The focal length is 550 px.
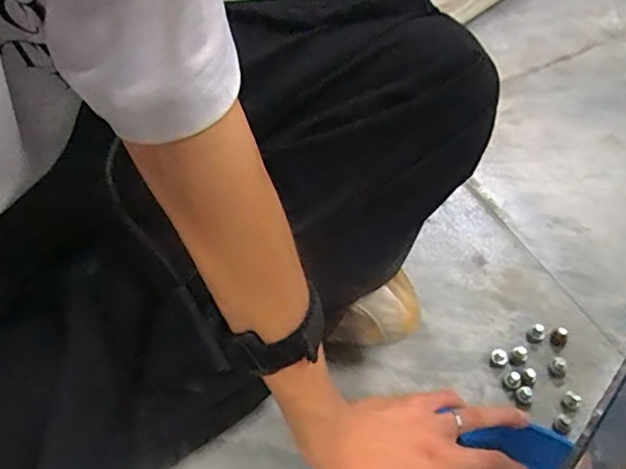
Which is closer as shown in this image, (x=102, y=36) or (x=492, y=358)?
(x=102, y=36)

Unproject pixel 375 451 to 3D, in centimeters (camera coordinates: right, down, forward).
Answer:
(4.5, 15.5, 39.2)

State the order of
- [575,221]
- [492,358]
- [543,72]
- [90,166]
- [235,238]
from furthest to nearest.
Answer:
1. [543,72]
2. [575,221]
3. [492,358]
4. [90,166]
5. [235,238]

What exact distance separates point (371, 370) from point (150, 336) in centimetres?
19.1

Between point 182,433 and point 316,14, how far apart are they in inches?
13.05

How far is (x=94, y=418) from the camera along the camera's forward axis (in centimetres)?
38.4

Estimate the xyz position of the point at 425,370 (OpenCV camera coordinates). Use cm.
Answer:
(9.9, 11.9, 48.4)

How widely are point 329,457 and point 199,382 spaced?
0.391 feet

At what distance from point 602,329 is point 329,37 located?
1.146 ft

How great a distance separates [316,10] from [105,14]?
226 millimetres

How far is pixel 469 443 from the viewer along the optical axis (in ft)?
1.34

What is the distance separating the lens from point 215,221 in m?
0.28

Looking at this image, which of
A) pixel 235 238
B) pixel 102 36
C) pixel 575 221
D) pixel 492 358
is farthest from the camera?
pixel 575 221

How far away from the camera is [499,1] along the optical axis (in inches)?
31.25

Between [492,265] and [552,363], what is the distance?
0.364 feet

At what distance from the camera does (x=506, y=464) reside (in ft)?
1.31

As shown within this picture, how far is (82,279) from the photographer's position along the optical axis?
0.40 meters

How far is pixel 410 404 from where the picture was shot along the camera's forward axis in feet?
1.39

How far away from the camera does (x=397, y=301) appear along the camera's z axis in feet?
1.42

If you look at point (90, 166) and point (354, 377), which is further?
point (354, 377)

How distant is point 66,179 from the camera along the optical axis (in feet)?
1.26

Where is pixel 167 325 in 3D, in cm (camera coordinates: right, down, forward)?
(-11.2, 7.0, 42.4)

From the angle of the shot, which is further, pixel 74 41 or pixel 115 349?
pixel 115 349
